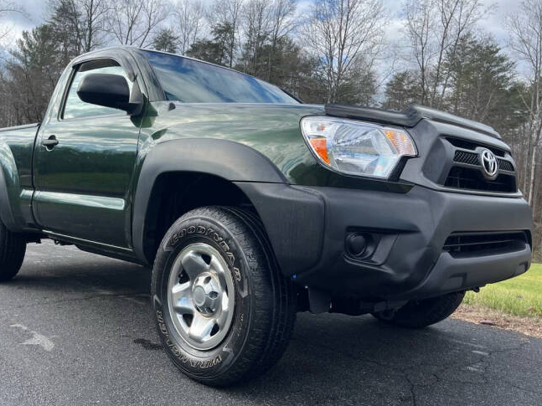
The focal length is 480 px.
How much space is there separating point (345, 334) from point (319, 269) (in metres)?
1.58

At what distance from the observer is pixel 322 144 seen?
84.0 inches

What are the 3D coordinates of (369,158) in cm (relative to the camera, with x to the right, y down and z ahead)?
(42, -19, 212)

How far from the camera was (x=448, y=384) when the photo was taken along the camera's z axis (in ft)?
8.53

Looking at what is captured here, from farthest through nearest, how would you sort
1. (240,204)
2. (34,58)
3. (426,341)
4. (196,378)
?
(34,58) > (426,341) > (240,204) > (196,378)

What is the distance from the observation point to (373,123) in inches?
86.2

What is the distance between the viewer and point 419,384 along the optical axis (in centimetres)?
257

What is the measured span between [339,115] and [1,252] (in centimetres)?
354

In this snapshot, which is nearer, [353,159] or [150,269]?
[353,159]

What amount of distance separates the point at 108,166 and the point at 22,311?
4.65ft

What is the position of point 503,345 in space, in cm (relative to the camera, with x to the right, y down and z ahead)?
(162, 99, 344)

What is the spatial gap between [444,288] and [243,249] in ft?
2.92

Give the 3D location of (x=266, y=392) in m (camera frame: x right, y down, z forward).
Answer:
(-0.02, 0.91, 2.34)

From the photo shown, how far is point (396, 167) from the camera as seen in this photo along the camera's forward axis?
6.92 feet

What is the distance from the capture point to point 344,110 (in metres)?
2.19

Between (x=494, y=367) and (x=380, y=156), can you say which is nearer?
(x=380, y=156)

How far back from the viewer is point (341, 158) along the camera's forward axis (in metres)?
2.11

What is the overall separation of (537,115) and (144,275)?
3302 centimetres

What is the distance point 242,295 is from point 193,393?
21.8 inches

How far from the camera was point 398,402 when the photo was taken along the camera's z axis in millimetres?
2332

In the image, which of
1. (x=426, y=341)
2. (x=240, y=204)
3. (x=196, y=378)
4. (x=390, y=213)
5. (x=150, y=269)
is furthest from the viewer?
(x=150, y=269)

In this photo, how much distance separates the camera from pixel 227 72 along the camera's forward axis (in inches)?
152

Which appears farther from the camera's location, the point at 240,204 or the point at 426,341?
the point at 426,341
